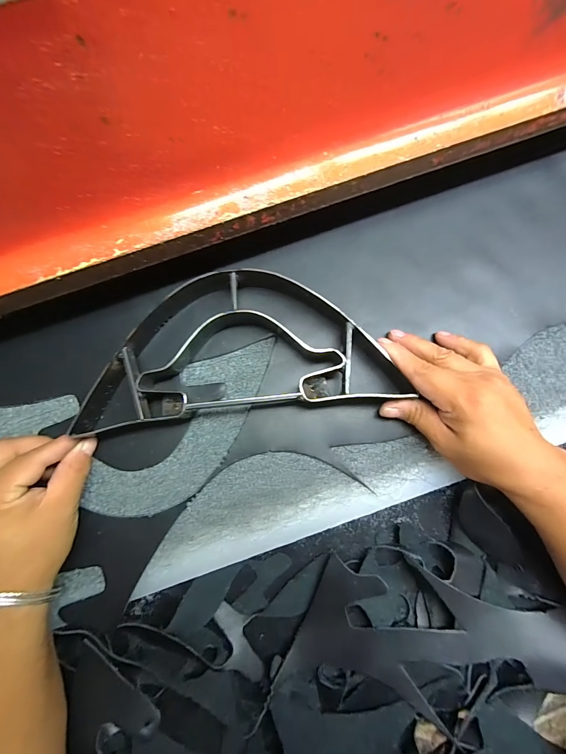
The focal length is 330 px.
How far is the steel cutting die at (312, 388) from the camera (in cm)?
28.3
